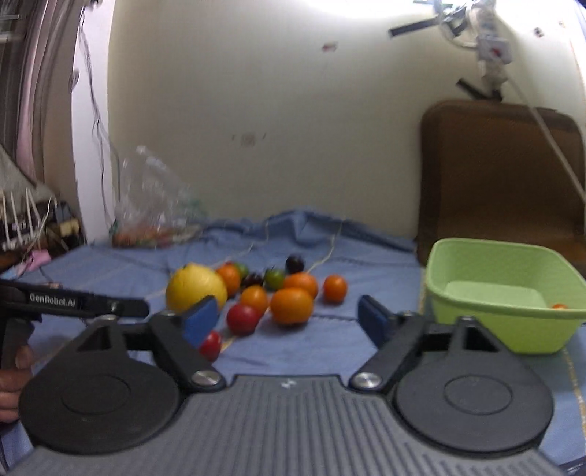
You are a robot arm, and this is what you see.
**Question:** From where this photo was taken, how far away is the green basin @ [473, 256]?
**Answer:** 29 cm

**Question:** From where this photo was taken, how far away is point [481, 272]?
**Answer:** 28 cm

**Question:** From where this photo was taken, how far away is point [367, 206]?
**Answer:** 51 cm

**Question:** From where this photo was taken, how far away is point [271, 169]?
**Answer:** 57 cm

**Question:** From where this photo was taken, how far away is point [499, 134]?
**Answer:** 34 cm

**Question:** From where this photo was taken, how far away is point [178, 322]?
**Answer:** 9 cm

